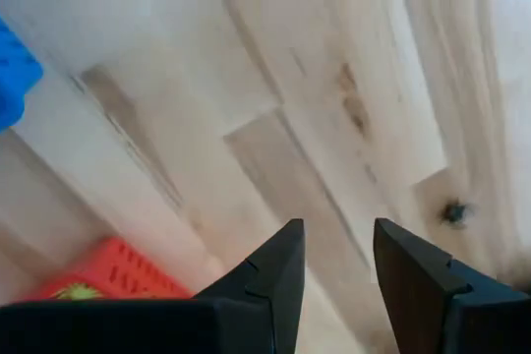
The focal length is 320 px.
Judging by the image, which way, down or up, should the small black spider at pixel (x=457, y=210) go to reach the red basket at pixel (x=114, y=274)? Down.
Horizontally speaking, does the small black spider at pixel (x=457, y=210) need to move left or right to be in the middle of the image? Left.
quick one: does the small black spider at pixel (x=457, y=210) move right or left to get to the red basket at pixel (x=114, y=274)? Left.
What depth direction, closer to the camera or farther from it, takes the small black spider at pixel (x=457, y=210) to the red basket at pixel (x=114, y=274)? Closer.
